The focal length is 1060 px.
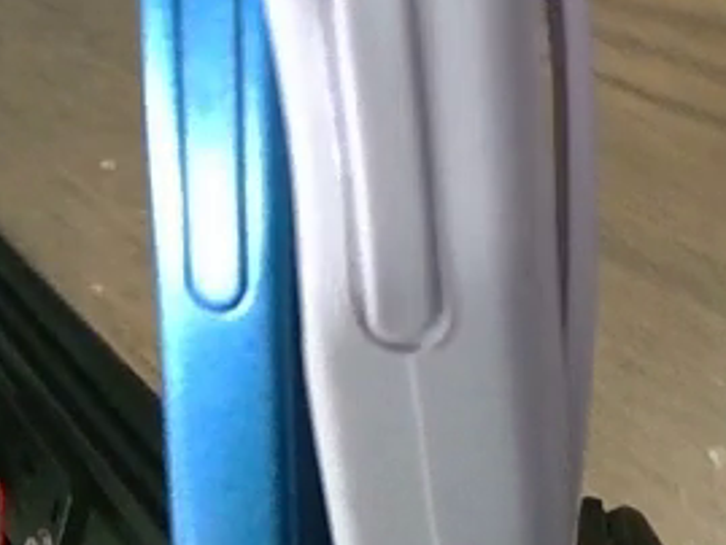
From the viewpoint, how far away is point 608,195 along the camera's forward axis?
0.884 ft

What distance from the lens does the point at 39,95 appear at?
55.2cm

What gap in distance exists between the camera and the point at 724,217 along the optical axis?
24.2 cm

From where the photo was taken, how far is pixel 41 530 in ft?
1.594

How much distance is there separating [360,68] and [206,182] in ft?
0.048

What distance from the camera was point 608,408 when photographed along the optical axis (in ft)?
0.875

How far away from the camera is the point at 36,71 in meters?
0.557

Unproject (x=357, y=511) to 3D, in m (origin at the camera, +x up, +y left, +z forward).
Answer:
(-0.012, 0.000, 0.054)

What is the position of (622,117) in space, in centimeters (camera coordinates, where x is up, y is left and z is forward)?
(4.0, -6.7, 26.6)

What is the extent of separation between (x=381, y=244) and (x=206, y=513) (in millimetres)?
22

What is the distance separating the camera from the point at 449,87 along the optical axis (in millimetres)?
45

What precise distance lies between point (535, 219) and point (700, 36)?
22.1 centimetres

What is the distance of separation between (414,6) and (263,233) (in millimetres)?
17

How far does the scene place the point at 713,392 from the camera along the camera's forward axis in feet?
0.795

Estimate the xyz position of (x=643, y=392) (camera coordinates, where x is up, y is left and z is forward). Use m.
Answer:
(-0.030, -0.070, 0.258)

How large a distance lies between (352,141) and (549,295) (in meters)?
0.012

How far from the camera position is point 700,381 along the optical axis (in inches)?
9.65
